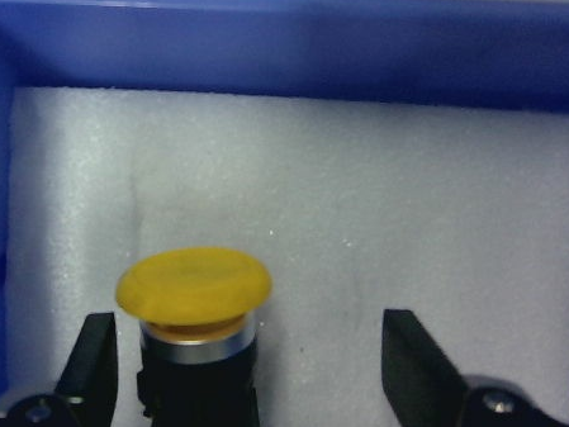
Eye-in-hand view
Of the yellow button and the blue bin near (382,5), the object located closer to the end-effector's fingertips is the yellow button.
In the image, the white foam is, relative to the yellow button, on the right.
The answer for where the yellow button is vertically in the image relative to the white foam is down.
